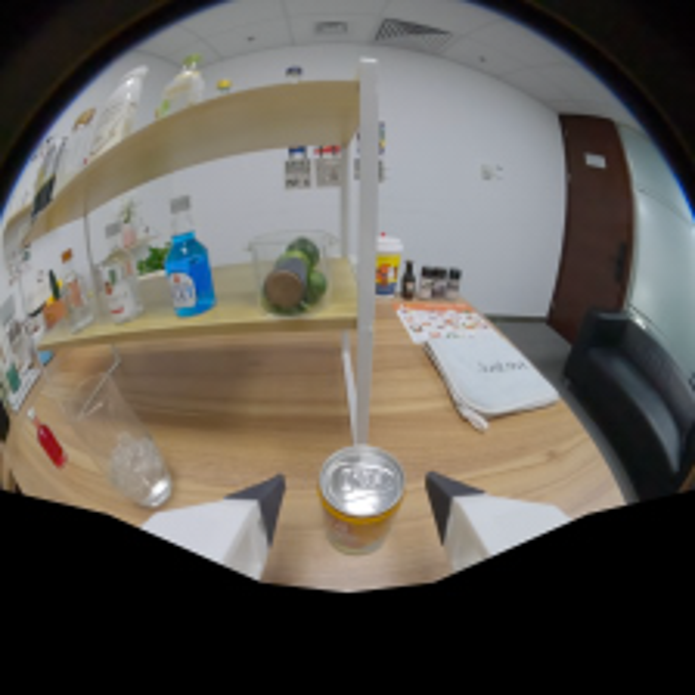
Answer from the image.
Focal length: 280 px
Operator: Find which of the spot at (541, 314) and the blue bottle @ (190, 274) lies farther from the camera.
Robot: the spot at (541, 314)
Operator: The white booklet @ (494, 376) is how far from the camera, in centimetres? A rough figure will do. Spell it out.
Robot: thirty-six centimetres
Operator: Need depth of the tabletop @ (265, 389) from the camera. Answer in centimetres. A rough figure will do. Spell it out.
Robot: thirty-six centimetres
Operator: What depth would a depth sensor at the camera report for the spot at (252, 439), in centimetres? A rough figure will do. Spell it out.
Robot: twenty-nine centimetres
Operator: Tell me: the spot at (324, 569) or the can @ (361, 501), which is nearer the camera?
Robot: the can @ (361, 501)
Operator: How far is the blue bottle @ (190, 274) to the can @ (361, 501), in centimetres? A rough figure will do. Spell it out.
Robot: twenty centimetres
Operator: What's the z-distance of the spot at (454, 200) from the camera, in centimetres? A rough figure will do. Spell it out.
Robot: one hundred seventy-three centimetres
